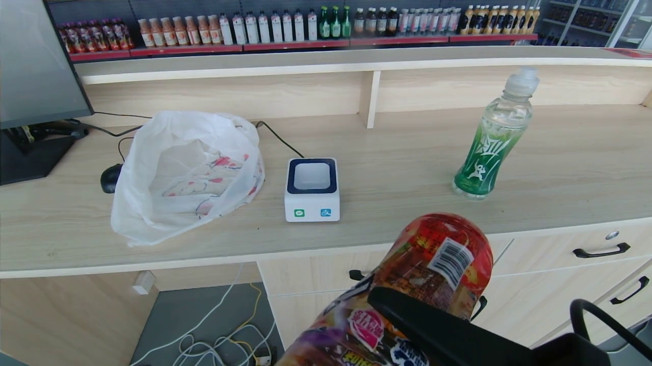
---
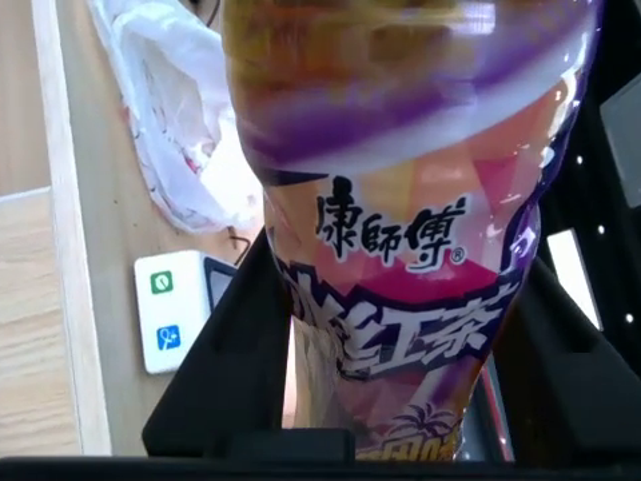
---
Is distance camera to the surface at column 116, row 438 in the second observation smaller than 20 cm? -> No
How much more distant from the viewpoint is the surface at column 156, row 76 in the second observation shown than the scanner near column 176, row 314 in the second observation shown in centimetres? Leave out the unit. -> 21.9
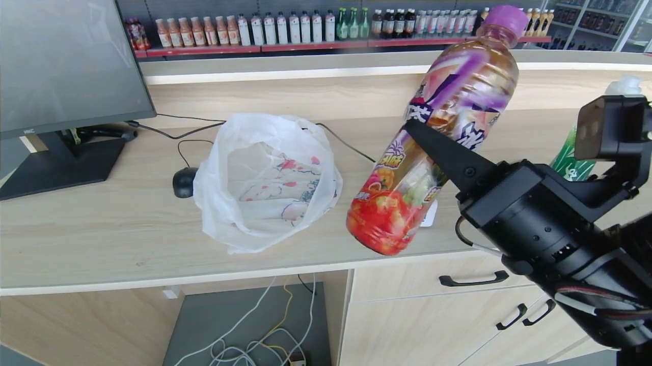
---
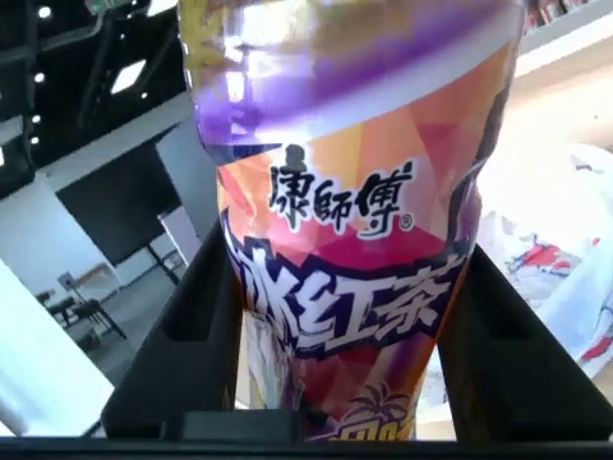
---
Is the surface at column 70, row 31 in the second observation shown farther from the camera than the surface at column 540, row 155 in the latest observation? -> No
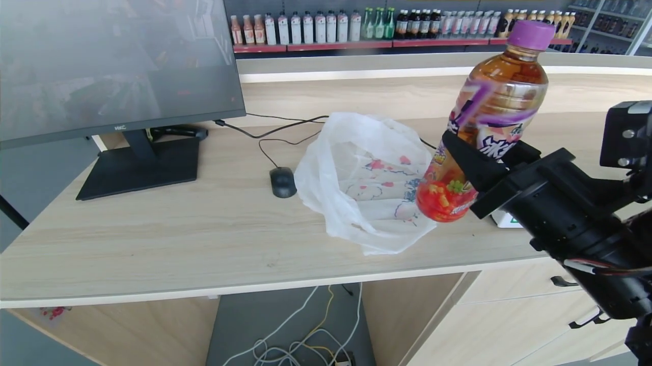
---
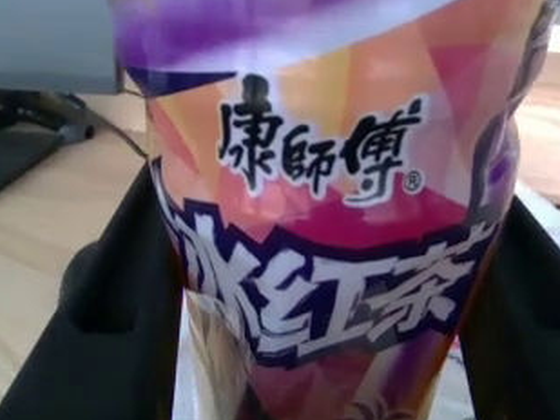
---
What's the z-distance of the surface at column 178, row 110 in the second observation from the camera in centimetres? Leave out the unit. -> 64.8
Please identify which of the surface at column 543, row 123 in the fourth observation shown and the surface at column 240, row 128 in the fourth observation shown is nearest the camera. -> surface at column 240, row 128 in the fourth observation shown
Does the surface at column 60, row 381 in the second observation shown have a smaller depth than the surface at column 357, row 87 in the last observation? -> No
